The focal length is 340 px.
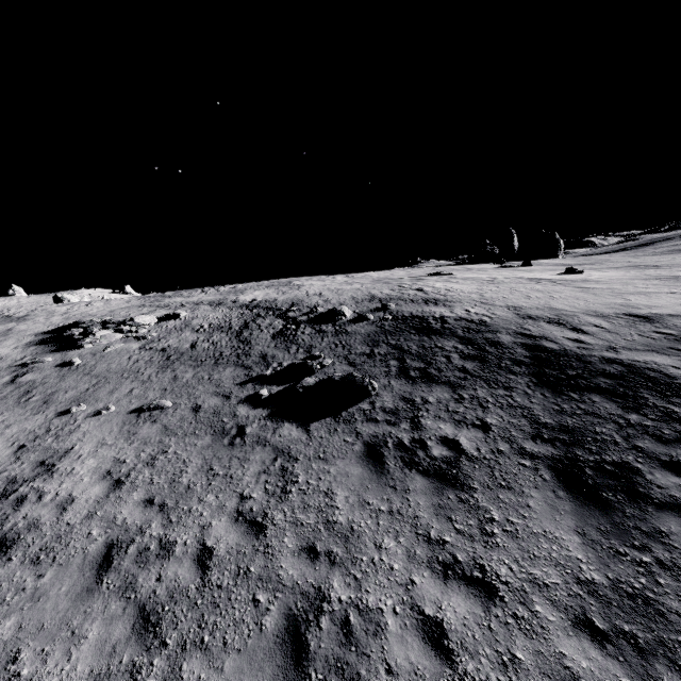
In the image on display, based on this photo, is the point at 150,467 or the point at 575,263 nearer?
the point at 150,467

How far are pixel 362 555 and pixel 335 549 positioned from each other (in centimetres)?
50

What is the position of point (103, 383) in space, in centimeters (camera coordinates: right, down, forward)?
(-953, 174, 1371)

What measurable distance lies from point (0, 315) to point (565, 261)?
3107 inches

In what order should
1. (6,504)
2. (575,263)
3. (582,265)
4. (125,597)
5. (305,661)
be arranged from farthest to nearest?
(575,263), (582,265), (6,504), (125,597), (305,661)

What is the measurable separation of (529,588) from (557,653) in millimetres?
808

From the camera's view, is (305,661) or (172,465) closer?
(305,661)

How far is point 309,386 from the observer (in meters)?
11.7

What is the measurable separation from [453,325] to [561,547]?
11.3 metres

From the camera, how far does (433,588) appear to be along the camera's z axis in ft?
17.1

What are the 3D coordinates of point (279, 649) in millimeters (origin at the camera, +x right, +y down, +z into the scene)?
(-849, 4287, 4723)

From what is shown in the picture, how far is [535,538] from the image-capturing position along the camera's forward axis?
5.77 metres

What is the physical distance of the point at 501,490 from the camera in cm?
682

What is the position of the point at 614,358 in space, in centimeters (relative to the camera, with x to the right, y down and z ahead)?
(895, 57, 1112)

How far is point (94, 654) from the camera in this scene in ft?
16.3

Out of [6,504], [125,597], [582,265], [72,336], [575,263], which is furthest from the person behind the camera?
[575,263]

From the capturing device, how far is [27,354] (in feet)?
55.2

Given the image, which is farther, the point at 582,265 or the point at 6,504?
the point at 582,265

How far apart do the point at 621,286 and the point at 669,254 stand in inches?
1793

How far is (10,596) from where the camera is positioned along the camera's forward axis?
19.4ft

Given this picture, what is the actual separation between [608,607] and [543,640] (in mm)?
1100

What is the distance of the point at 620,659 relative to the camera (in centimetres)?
414

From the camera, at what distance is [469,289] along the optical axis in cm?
2244
